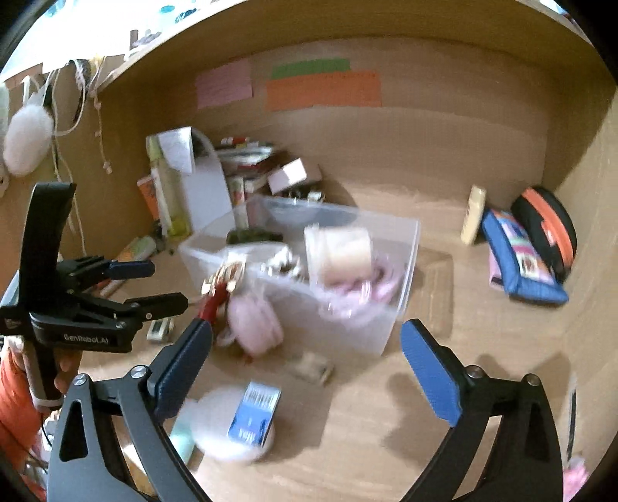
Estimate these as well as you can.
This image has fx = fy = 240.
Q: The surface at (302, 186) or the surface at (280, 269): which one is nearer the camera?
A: The surface at (280, 269)
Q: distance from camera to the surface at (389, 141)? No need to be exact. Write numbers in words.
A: Thirty-five centimetres
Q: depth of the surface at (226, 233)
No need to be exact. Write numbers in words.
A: Thirty-three centimetres
